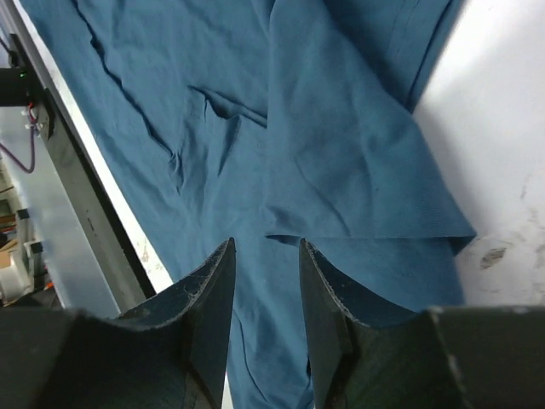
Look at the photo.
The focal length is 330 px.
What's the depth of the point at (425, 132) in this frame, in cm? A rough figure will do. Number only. 15
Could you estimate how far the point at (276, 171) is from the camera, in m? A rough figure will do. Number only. 0.18
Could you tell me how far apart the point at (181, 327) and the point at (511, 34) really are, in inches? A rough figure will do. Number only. 6
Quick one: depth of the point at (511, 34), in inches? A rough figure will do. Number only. 5
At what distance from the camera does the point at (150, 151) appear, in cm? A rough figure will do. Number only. 33
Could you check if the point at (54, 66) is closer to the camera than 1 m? Yes.
